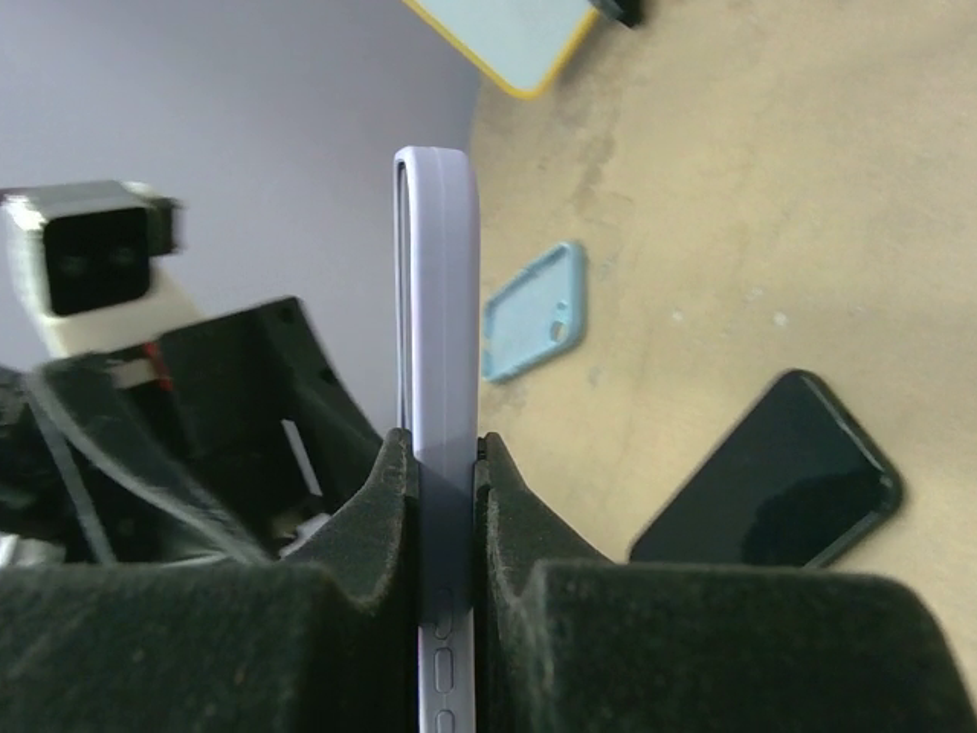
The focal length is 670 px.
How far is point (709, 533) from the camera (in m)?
0.30
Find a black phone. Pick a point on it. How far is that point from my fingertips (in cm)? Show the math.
Where the fingertips would meet: at (449, 445), depth ≈ 15.0 cm
Black phone: at (793, 489), depth ≈ 26.4 cm
Forward = object depth - fingertip depth = 26.4 - 15.0 = 11.4 cm
Right of the fingertips ≈ 13.7 cm
Down from the fingertips ≈ 3.0 cm
Straight-line distance = √(forward² + right² + down²) = √(11.4² + 13.7² + 3.0²) = 18.1 cm
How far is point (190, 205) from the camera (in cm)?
67.2
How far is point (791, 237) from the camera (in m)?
0.29
